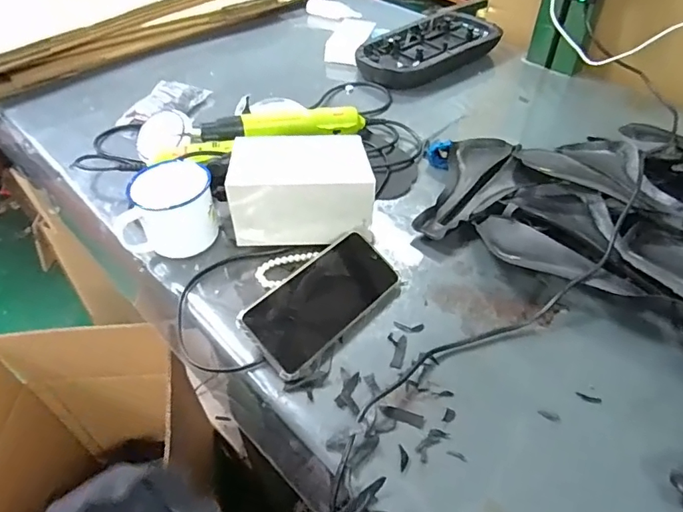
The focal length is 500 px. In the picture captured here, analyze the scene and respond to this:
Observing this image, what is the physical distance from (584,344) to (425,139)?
376 millimetres

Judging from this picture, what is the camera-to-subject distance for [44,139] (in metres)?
0.744

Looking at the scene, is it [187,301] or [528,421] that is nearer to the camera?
[528,421]

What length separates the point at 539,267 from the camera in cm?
51.6

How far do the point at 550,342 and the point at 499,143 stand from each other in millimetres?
343

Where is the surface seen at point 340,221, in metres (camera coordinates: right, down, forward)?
(0.000, -0.040, 0.558)

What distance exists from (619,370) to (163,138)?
61.3 cm

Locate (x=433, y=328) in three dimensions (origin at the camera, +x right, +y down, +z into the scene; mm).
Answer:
(93, 73, 500)

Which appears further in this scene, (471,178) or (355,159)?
(471,178)

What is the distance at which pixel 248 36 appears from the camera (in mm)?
1014

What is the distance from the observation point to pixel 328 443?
417 mm

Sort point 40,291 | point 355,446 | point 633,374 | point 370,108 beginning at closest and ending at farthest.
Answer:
point 355,446, point 633,374, point 370,108, point 40,291

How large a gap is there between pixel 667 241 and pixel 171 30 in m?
0.917

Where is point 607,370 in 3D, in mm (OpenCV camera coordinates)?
(257, 111, 477)

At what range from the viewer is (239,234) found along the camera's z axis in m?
0.565

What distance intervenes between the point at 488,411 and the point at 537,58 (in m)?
0.728

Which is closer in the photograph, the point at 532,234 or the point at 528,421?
the point at 528,421

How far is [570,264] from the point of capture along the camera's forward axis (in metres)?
0.512

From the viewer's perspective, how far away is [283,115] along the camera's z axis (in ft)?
2.302

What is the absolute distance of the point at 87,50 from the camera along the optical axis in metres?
0.886

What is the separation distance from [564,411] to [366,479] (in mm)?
187

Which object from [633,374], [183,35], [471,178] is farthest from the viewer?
[183,35]

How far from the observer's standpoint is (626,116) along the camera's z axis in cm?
83.9
